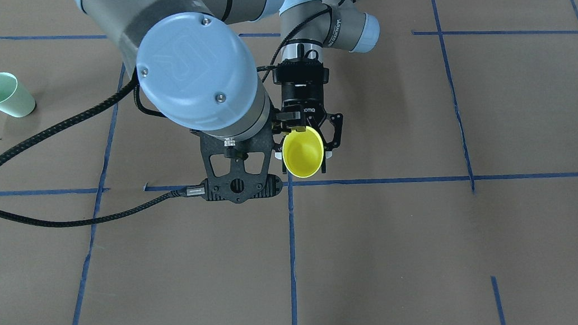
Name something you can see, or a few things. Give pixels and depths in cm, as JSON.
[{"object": "green plastic cup", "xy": [4, 91], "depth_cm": 84.2}]
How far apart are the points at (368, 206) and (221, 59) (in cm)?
62.3
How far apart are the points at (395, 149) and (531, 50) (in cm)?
47.9
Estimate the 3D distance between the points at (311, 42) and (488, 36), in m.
0.590
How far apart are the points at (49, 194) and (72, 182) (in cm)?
4.9
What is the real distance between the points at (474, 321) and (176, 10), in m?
0.746
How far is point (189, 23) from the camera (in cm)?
25.8
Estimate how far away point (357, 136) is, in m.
0.889
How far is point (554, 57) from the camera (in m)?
1.009
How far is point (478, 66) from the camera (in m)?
0.978
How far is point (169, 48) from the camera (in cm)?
25.5
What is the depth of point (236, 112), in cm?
28.4
